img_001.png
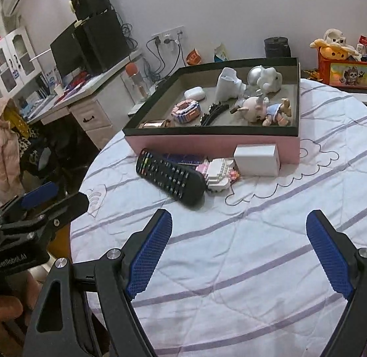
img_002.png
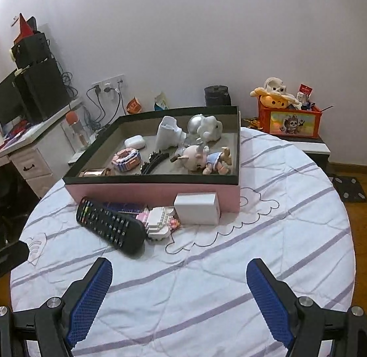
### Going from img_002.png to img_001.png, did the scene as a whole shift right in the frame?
Yes

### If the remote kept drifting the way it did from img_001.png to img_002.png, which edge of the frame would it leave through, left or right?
Left

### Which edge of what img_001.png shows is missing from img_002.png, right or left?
Left

